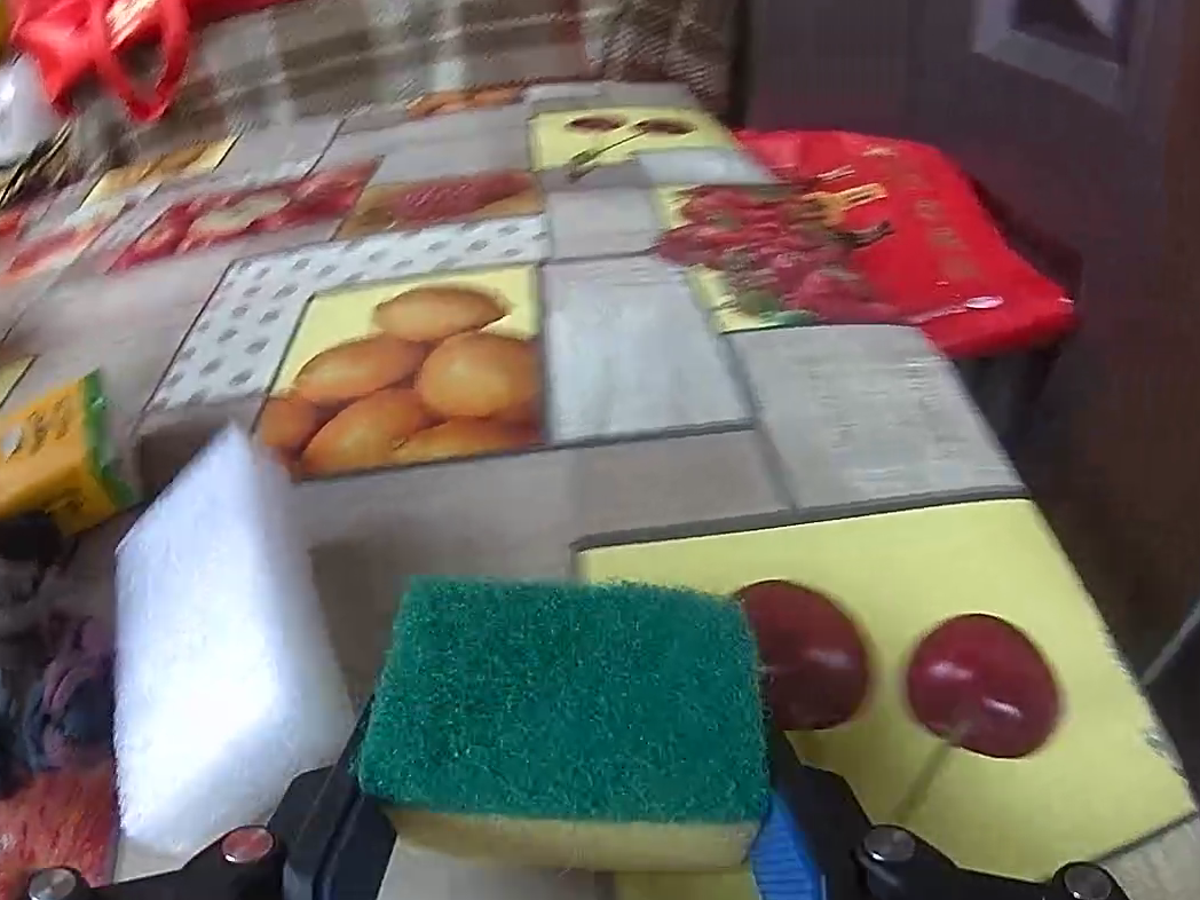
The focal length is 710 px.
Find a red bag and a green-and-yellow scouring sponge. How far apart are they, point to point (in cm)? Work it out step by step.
Red bag: pixel (909, 233), depth ≈ 50.0 cm
Green-and-yellow scouring sponge: pixel (566, 725), depth ≈ 9.8 cm
Gap across the image ≈ 39.1 cm
Depth gap = 50.0 − 9.8 = 40.2 cm
Distance = √(gap across the image² + depth gap²) = √(39.1² + 40.2²) = 56.1 cm
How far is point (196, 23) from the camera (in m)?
0.51
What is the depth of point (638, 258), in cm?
27.3
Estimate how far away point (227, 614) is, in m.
0.12
